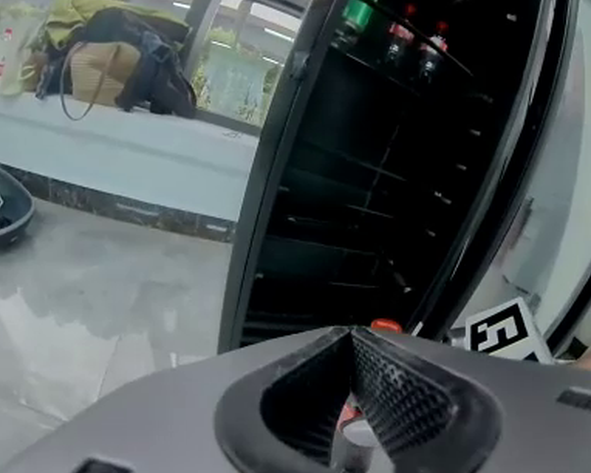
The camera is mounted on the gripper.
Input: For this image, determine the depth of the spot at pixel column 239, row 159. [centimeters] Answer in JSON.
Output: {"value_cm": 58.5}
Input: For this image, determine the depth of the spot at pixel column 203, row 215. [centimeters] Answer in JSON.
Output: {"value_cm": 64.9}
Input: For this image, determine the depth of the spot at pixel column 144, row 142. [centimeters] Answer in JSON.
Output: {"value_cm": 54.6}
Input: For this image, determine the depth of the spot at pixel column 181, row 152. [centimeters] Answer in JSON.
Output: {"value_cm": 56.7}
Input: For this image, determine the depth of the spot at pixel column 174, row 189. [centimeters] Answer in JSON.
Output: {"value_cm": 60.7}
